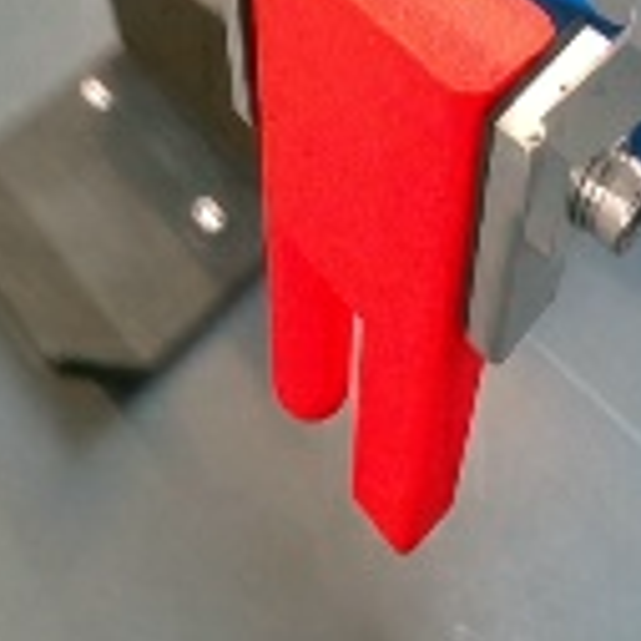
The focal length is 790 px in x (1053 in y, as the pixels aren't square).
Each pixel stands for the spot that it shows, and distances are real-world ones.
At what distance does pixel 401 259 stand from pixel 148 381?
160mm

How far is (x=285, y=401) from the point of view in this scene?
7.79 inches

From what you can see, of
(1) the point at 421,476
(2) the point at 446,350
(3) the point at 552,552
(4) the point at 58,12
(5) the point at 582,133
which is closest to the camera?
(5) the point at 582,133

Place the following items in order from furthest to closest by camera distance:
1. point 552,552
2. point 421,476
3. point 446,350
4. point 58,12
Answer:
point 58,12
point 552,552
point 421,476
point 446,350

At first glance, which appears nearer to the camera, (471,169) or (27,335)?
(471,169)

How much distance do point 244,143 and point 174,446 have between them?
0.093 meters

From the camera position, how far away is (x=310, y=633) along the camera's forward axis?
8.87 inches

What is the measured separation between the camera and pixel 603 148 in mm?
102

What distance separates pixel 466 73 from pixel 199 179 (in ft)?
0.691

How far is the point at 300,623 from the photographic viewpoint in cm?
22.7

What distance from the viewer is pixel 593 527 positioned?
0.234 m

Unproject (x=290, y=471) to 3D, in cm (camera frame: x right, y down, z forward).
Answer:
(-0.9, 3.6, 25.1)

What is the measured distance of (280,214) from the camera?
6.14 inches

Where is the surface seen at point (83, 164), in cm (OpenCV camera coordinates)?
(-9.3, -4.6, 31.4)

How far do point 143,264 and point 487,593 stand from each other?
0.484ft

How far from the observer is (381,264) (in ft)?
0.446

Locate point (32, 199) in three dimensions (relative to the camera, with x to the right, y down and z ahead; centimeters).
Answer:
(-11.1, -3.5, 30.7)

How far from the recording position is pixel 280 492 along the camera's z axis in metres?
0.248

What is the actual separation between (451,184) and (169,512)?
0.160m

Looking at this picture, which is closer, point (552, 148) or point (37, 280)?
point (552, 148)

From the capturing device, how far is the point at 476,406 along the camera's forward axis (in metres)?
0.257

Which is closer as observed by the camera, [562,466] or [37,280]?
[562,466]

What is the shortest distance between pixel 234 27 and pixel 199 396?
0.140 m
